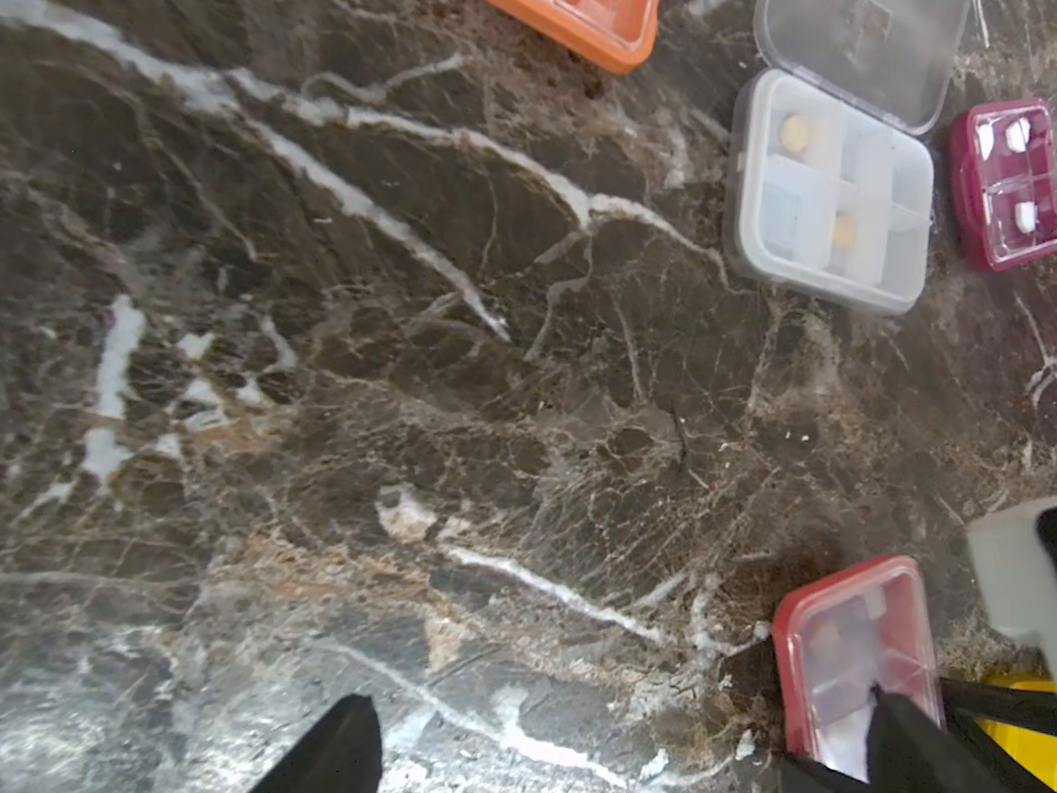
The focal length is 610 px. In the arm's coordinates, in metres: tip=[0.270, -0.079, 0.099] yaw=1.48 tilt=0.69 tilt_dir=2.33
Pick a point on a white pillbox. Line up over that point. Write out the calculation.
White pillbox: at (831, 194)
Where the gripper would land: (470, 584)
Gap right in the image ≈ 0.122 m
Gap up in the image ≈ 0.119 m
Image right, in the arm's axes = (cos(yaw), sin(yaw)) = (cos(1.48), sin(1.48)) = (0.091, 0.996)
Image up, in the arm's axes = (-sin(yaw), cos(yaw)) = (-0.996, 0.091)
Move = gap right × image right + gap up × image up = 0.122 × (0.091, 0.996) + 0.119 × (-0.996, 0.091) = (-0.107, 0.132) m
Goal = tip + move = (0.270, -0.079) + (-0.107, 0.132) = (0.163, 0.053) m
Length of the move = √((-0.107)² + 0.132²) = 0.170 m
Lined up already (within 0.02 m)? 0.170 ≥ 0.02, so no
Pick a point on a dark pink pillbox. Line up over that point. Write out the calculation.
Dark pink pillbox: at (1007, 184)
Where the gripper would land: (470, 584)
Gap right in the image ≈ 0.249 m
Gap up in the image ≈ 0.145 m
Image right, in the arm's axes = (cos(yaw), sin(yaw)) = (cos(1.48), sin(1.48)) = (0.091, 0.996)
Image up, in the arm's axes = (-sin(yaw), cos(yaw)) = (-0.996, 0.091)
Move = gap right × image right + gap up × image up = 0.249 × (0.091, 0.996) + 0.145 × (-0.996, 0.091) = (-0.122, 0.261) m
Goal = tip + move = (0.270, -0.079) + (-0.122, 0.261) = (0.148, 0.182) m
Length of the move = √((-0.122)² + 0.261²) = 0.288 m
Lined up already (within 0.02 m)? 0.288 ≥ 0.02, so no
